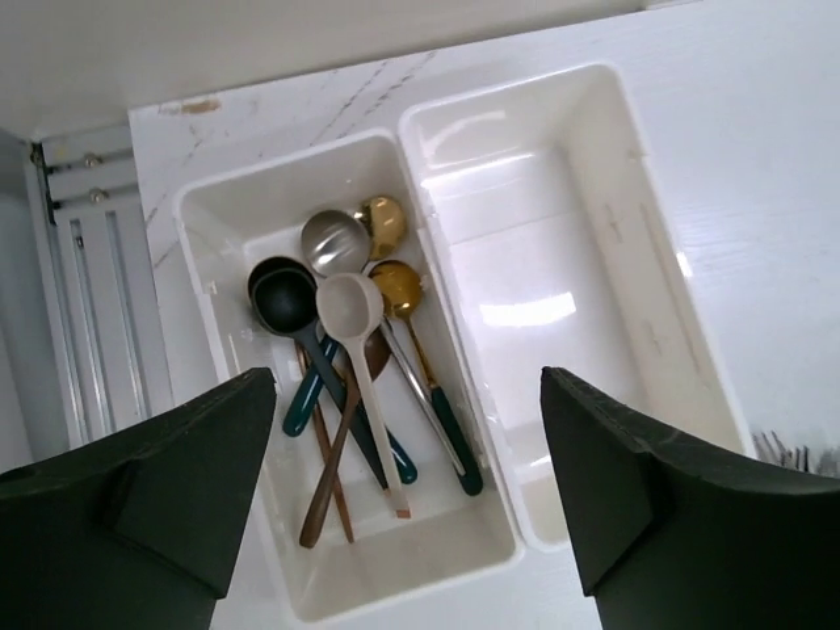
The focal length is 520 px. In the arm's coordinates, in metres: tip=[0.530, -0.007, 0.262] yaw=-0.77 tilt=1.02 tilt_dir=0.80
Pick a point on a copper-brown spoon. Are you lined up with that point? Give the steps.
Copper-brown spoon: at (377, 353)
Where the gripper would land if lowered straight down: (417, 386)
Gap right in the image: about -0.029 m
Gap up in the image: about 0.024 m
Image right, in the arm's axes = (cos(yaw), sin(yaw)) = (cos(-0.77), sin(-0.77)) = (0.718, -0.696)
Image up, in the arm's axes = (-sin(yaw), cos(yaw)) = (0.696, 0.718)
Move = gap right * image right + gap up * image up = -0.029 * (0.718, -0.696) + 0.024 * (0.696, 0.718) = (-0.004, 0.037) m
New position = tip + move = (0.530, -0.007) + (-0.004, 0.037) = (0.526, 0.030) m
Distance to move = sqrt((-0.004)^2 + 0.037^2) = 0.037 m
Lined up (within 0.02 m)? 0.037 >= 0.02, so no
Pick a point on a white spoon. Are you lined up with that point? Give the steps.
White spoon: at (351, 309)
Where the gripper would land if lowered straight down: (417, 386)
Gap right in the image: about -0.045 m
Gap up in the image: about 0.054 m
Image right, in the arm's axes = (cos(yaw), sin(yaw)) = (cos(-0.77), sin(-0.77)) = (0.718, -0.696)
Image up, in the arm's axes = (-sin(yaw), cos(yaw)) = (0.696, 0.718)
Move = gap right * image right + gap up * image up = -0.045 * (0.718, -0.696) + 0.054 * (0.696, 0.718) = (0.005, 0.070) m
New position = tip + move = (0.530, -0.007) + (0.005, 0.070) = (0.535, 0.063) m
Distance to move = sqrt(0.005^2 + 0.070^2) = 0.070 m
Lined up (within 0.02 m)? 0.070 >= 0.02, so no
